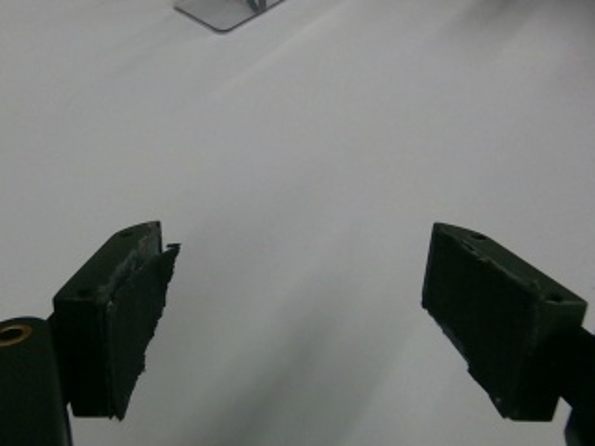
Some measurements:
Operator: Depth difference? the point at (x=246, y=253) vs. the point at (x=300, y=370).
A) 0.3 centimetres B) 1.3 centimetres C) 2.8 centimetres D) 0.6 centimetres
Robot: C)
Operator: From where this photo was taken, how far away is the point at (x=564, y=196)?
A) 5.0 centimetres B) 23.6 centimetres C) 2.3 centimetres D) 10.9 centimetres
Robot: B)
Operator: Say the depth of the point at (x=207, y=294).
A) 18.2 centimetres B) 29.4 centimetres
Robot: A)
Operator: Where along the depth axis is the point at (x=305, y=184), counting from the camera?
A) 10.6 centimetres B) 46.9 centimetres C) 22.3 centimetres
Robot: C)
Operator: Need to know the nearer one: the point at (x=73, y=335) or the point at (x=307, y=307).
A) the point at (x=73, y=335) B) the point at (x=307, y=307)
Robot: A)
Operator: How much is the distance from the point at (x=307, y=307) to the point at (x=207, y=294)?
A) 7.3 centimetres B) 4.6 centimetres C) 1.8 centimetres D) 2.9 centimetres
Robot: B)
